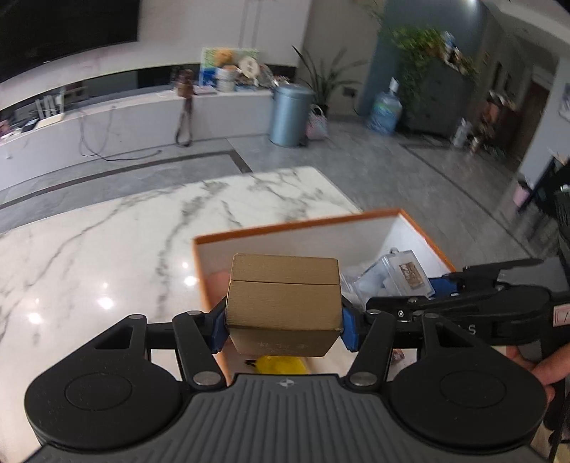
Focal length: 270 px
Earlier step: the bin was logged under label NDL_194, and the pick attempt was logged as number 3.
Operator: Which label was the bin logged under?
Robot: NDL_194
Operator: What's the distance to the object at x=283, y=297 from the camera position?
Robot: About 0.128 m.
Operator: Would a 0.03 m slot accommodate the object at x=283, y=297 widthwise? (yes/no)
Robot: no
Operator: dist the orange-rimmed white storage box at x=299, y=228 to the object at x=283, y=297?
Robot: Roughly 0.189 m.
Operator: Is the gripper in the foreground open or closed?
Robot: Closed around a brown object
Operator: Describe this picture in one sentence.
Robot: A black gripper holds a brown box-shaped object over an open white bin with an orange rim, beside a white marble-patterned surface, while another black robot gripper reaches in from the right.
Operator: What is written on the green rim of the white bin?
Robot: The bin's rim is orange, not green.
